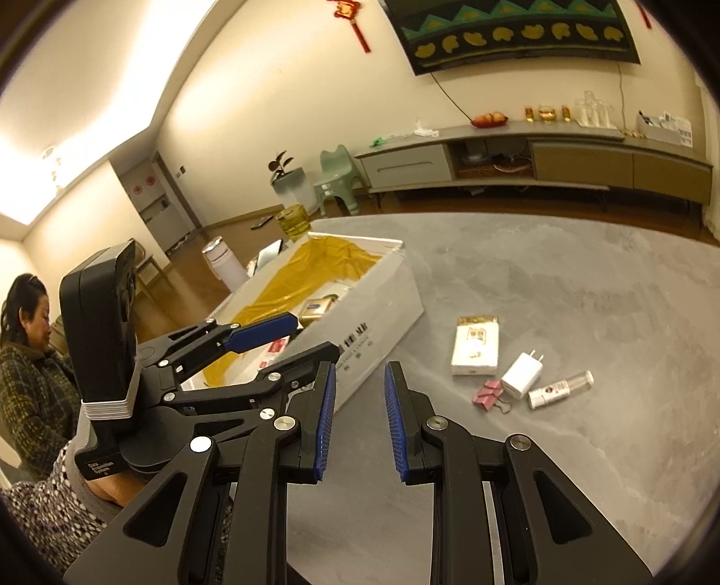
Looking at the spot at pixel x=491, y=85 and the spot at pixel x=145, y=429, the camera sits closer to the spot at pixel x=145, y=429.
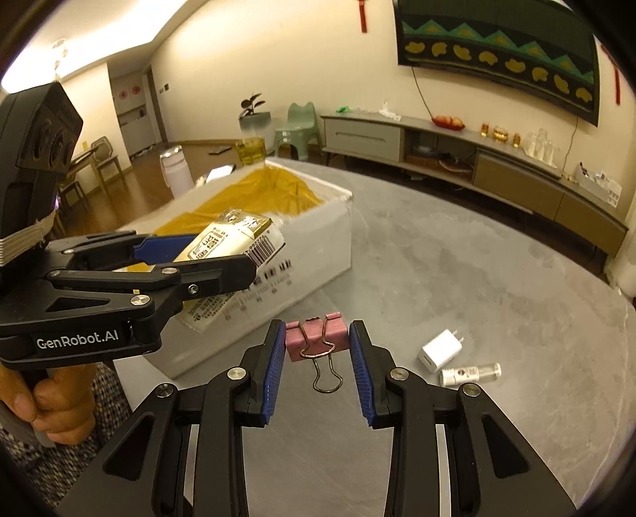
Looking at the spot at pixel x=177, y=80 and the spot at pixel x=396, y=153, the camera sits closer to the spot at pixel x=396, y=153.
